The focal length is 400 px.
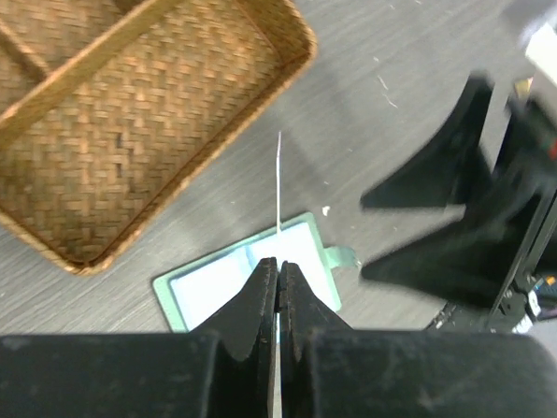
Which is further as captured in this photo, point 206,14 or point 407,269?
point 206,14

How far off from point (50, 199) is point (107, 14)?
0.147 metres

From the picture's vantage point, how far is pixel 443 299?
0.243 metres

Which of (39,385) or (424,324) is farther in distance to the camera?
(424,324)

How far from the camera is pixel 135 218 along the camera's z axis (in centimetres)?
32.3

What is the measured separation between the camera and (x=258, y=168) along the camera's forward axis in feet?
1.217

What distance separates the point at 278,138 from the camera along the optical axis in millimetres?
380

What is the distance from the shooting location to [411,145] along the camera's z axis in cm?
45.4

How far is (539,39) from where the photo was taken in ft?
0.587

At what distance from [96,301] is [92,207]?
0.073 metres

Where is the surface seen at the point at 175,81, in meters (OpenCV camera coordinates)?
(-0.085, -0.105, 0.336)

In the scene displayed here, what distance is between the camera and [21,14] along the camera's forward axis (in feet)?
0.939

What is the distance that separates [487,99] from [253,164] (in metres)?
0.195

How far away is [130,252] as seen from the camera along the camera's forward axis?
323mm

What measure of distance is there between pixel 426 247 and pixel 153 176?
217mm

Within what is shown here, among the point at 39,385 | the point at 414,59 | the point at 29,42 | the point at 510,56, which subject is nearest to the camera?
the point at 39,385

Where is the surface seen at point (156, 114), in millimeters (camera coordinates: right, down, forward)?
(-99, -77, 330)

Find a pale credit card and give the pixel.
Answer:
[278,178]
